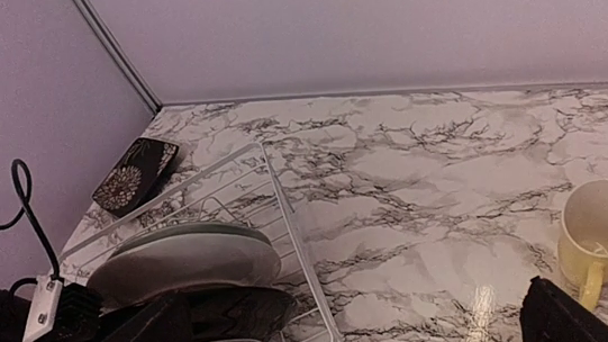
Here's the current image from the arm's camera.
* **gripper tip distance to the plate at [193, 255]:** 0.25 m
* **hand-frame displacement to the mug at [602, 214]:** Right 0.25 m, down 0.13 m and forward 0.18 m
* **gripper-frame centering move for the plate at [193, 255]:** Left 0.13 m and down 0.15 m
